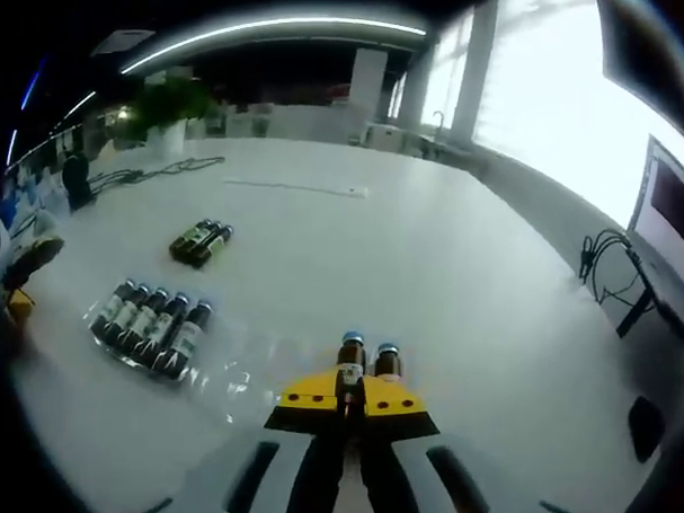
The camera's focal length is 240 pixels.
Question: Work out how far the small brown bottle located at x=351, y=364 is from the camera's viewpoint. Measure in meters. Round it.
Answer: 0.11

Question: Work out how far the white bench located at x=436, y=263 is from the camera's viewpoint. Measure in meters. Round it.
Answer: 0.28

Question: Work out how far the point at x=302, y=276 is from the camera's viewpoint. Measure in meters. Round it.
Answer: 0.23

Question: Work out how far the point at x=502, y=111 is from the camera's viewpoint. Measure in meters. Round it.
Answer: 1.16

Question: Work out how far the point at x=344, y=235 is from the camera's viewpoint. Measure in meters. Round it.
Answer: 0.31

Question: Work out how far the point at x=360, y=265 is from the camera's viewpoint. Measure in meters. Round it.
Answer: 0.26

